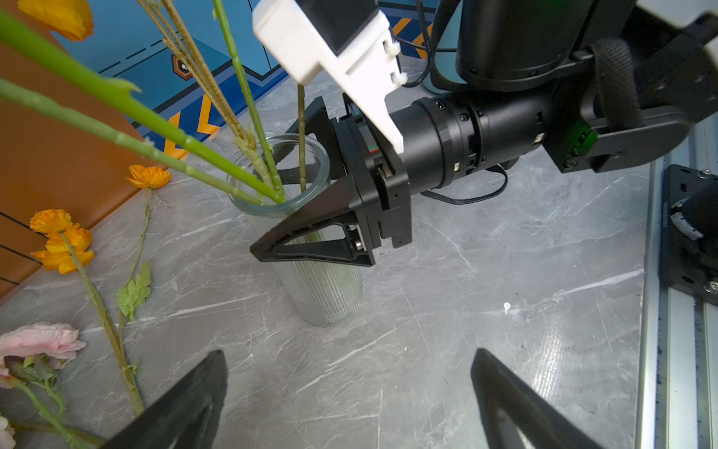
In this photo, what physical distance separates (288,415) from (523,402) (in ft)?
0.848

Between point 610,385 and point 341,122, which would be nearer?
point 341,122

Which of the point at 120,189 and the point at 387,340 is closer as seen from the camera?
the point at 387,340

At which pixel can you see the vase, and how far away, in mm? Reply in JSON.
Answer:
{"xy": [322, 296], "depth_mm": 258}

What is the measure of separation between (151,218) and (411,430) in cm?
46.9

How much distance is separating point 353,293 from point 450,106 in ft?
0.667

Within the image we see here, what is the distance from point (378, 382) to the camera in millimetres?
265

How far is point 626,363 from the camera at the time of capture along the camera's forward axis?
255mm

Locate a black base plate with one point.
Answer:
(676,233)

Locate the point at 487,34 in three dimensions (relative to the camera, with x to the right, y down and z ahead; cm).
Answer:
(6.8, -8.6, 12.4)

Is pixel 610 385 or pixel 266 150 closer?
pixel 266 150

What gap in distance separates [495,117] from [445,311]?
0.216 m

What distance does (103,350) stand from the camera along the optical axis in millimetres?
310

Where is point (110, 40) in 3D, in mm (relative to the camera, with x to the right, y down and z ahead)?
(-362, -254, 379)

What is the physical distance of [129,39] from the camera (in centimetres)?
39.6

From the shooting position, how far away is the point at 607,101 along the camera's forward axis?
137 mm

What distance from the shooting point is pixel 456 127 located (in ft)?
0.516

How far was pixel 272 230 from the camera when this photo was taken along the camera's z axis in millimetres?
164

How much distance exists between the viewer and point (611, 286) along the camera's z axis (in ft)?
0.968
